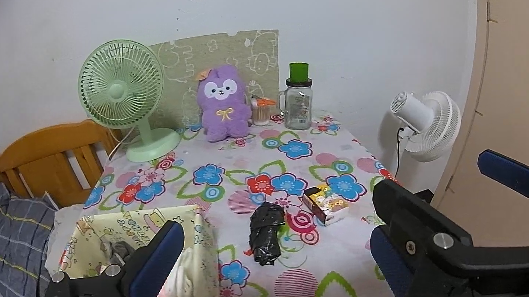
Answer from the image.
If a tool sweeps the green fan leftward in the camera image, does the green fan get closer to the small packet at pixel (329, 207)?
Answer: No
Should I tell a person facing the camera to turn to their left from the small packet at pixel (329, 207) to find the purple plush?
Answer: No
If my eyes are on the purple plush and I'm where the camera is, should I glance right or left to spot the green fan?
Answer: Left
If the small packet at pixel (329, 207) were used as a stand-in for the size of the purple plush, would that underestimate or overestimate the size of the purple plush?
Answer: Underestimate
From one position equally far from both, which of the small packet at pixel (329, 207) or the purple plush would still fit entirely in the frame at a tighter zoom?
Answer: The small packet
Of the purple plush and the green fan, is the green fan the one that isn't nearer the camera?
Answer: No
